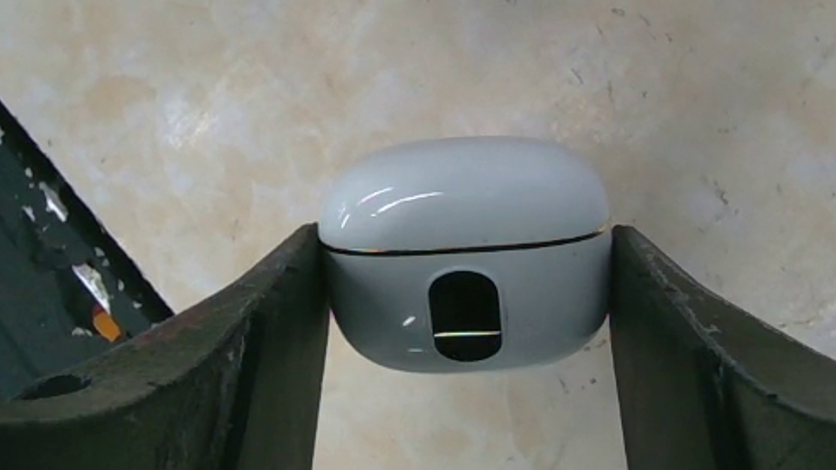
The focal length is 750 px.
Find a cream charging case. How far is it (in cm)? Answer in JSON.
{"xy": [466, 218], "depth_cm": 12.5}
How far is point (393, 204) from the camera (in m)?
0.126
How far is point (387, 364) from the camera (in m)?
0.133
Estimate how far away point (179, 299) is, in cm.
21.8
